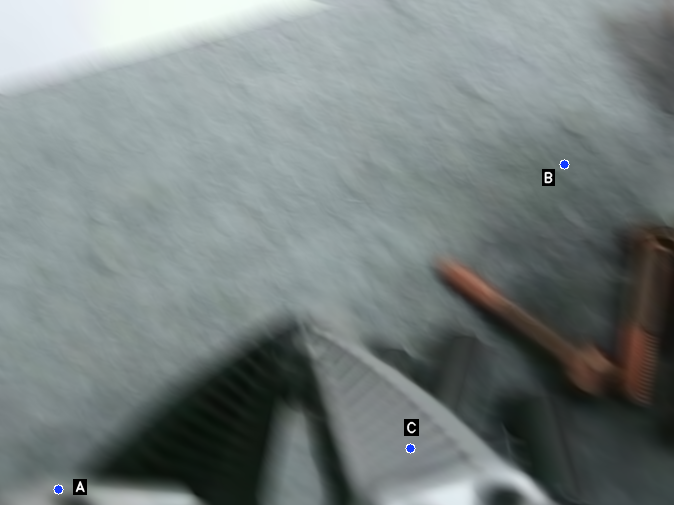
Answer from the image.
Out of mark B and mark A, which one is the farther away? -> mark B
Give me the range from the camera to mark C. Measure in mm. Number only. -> 88
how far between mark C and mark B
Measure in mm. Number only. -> 211
